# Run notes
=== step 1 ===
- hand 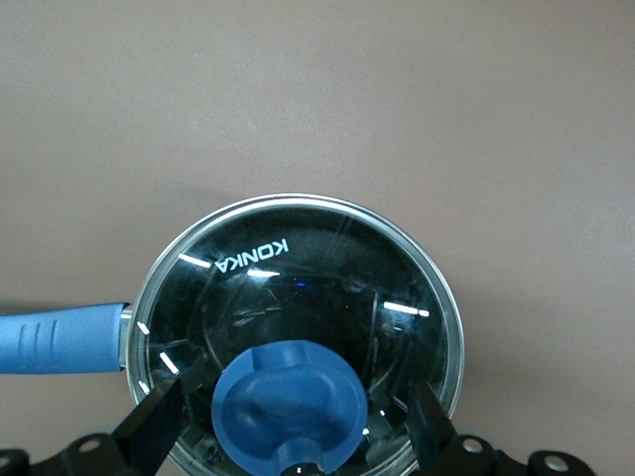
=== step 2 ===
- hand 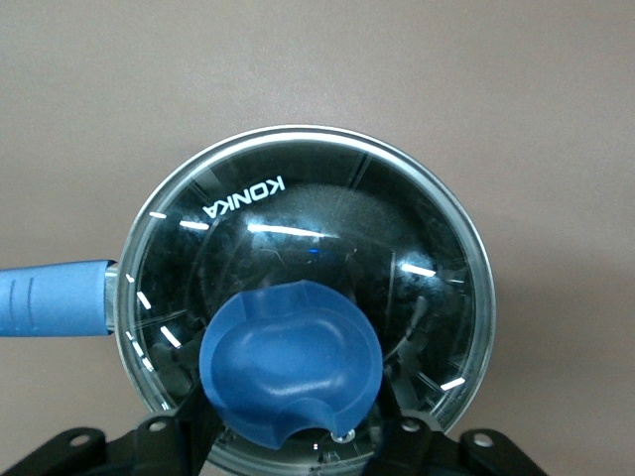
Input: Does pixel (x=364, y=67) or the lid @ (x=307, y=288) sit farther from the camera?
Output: Pixel (x=364, y=67)
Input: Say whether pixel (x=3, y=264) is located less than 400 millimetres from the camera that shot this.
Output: Yep
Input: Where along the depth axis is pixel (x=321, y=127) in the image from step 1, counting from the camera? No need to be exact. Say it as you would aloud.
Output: Two hundred sixty-six millimetres
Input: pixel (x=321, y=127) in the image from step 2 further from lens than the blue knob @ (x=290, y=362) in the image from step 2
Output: Yep
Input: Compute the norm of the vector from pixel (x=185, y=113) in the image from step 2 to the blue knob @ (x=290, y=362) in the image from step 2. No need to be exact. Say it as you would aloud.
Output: One hundred eighty-eight millimetres
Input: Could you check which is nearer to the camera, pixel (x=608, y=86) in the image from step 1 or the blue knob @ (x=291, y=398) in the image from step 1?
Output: The blue knob @ (x=291, y=398) in the image from step 1
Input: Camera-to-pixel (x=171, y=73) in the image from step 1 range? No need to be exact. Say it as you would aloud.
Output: Two hundred fifty-eight millimetres
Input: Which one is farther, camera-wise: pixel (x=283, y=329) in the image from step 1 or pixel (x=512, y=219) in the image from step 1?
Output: Pixel (x=512, y=219) in the image from step 1
